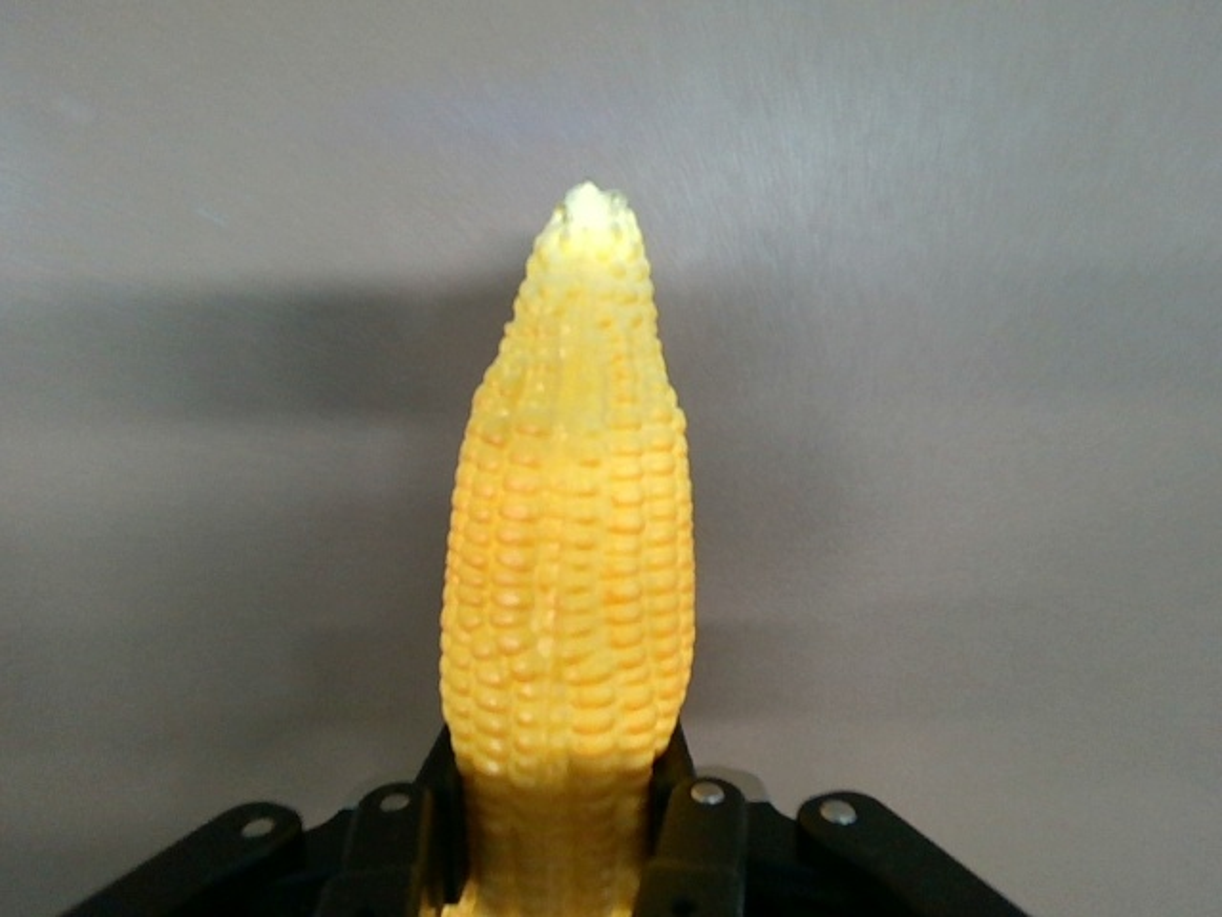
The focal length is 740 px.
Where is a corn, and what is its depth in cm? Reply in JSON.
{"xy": [569, 572], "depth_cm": 11.3}
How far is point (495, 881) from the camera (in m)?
0.12
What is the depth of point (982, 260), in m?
0.15
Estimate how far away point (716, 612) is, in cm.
17.0
